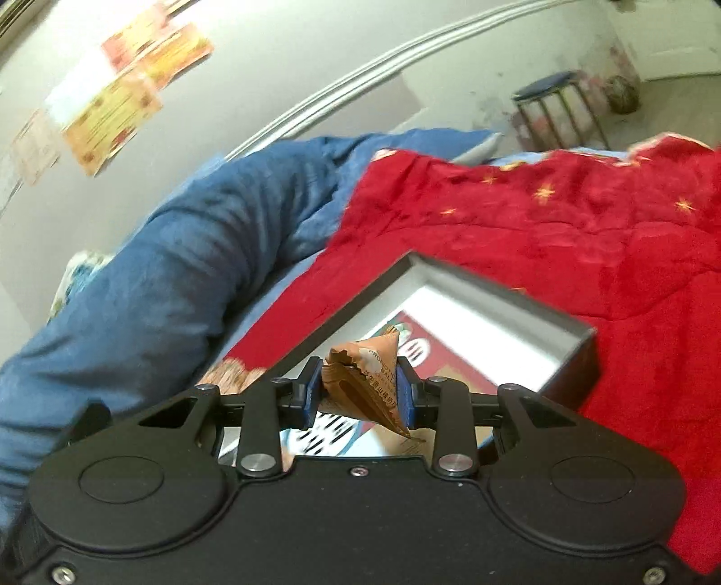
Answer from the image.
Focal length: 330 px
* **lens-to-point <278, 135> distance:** 105 cm
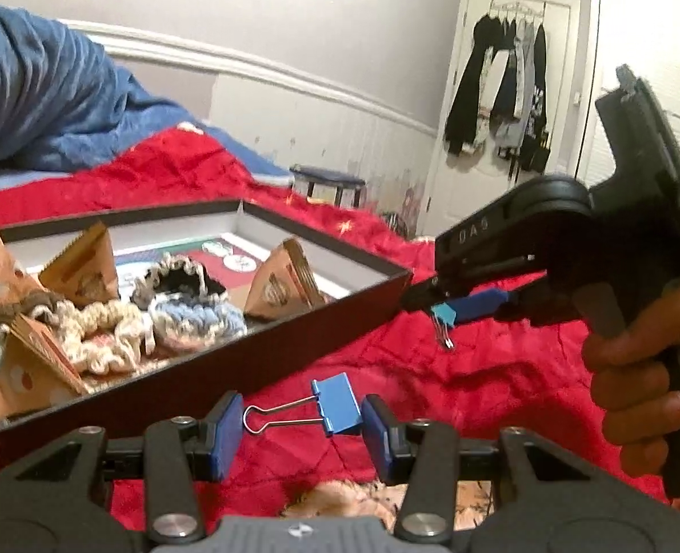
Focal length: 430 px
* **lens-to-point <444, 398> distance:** 26 cm
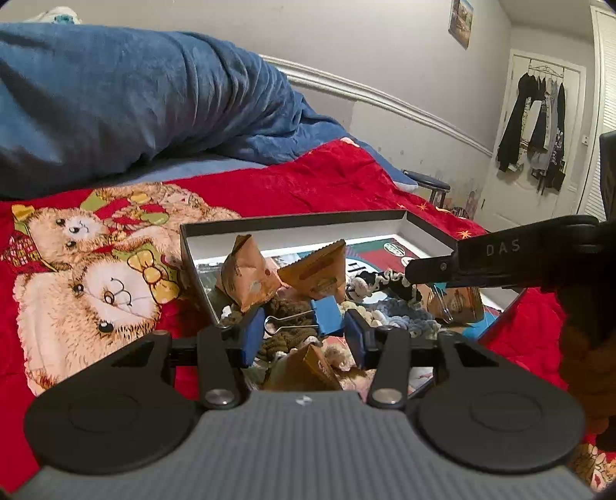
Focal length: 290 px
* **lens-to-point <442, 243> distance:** 37 cm
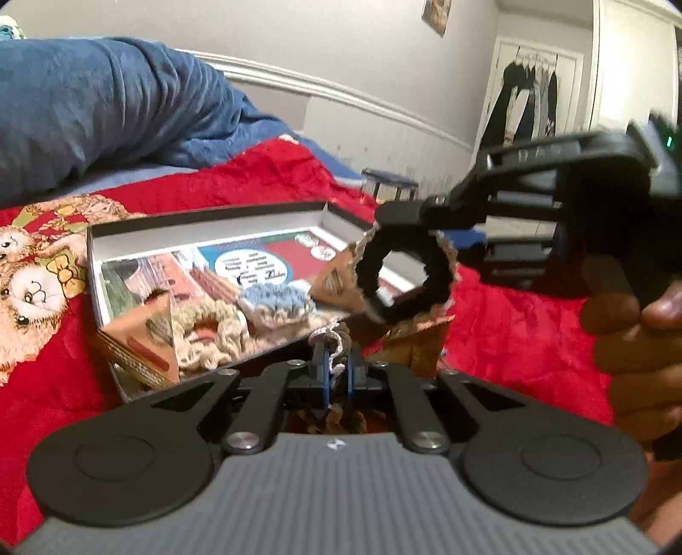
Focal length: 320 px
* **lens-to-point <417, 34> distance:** 158 cm
